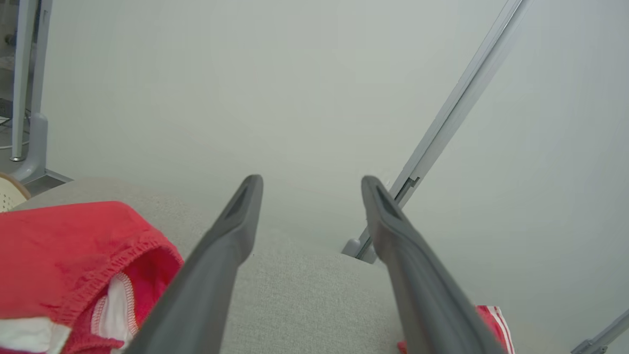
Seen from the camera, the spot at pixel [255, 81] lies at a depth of 658 mm.
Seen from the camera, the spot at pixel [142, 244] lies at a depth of 240 mm.
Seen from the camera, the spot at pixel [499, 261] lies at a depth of 864 mm.
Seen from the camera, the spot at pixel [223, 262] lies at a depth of 74 mm.
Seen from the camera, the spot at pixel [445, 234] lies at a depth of 831 mm.
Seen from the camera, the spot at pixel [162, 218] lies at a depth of 409 mm.
